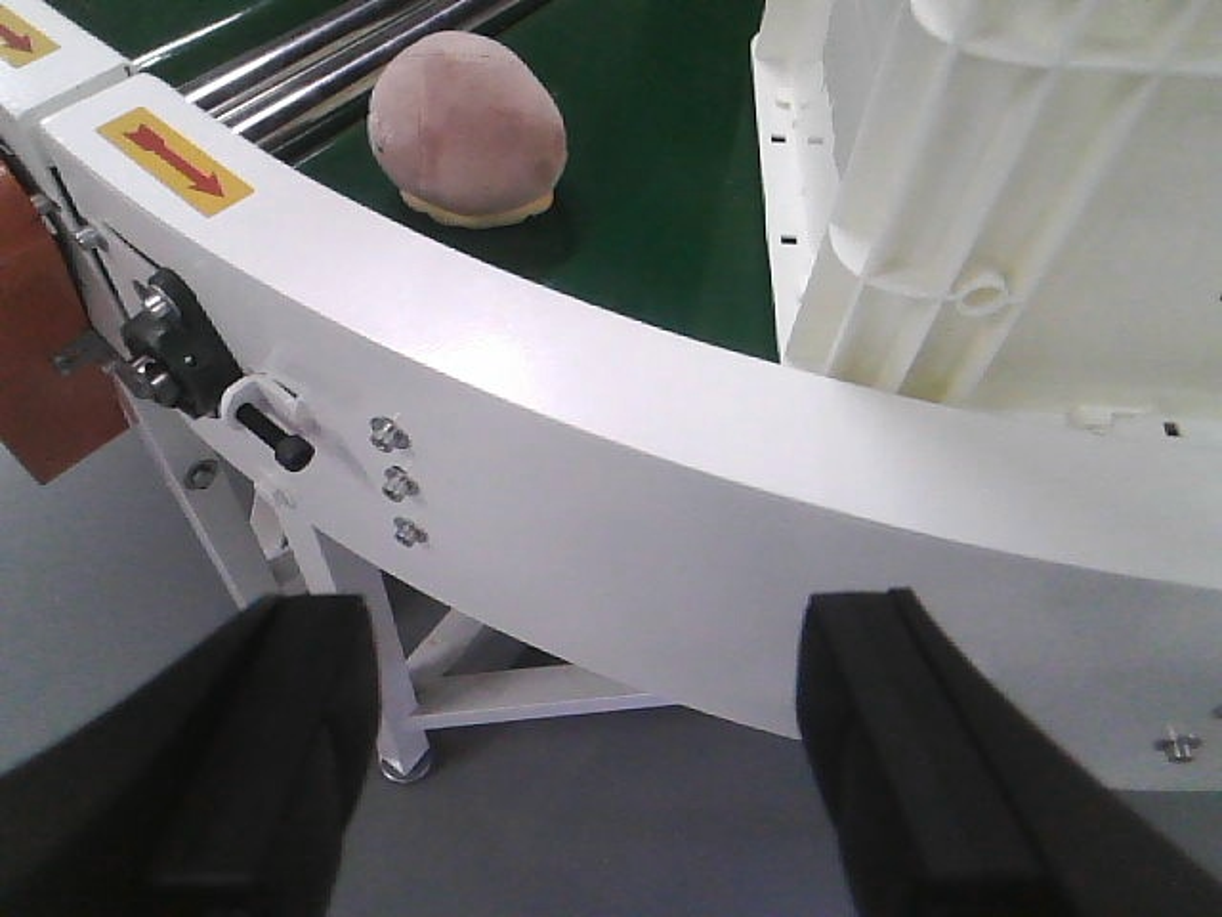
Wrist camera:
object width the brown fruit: 81mm
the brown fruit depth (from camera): 412mm
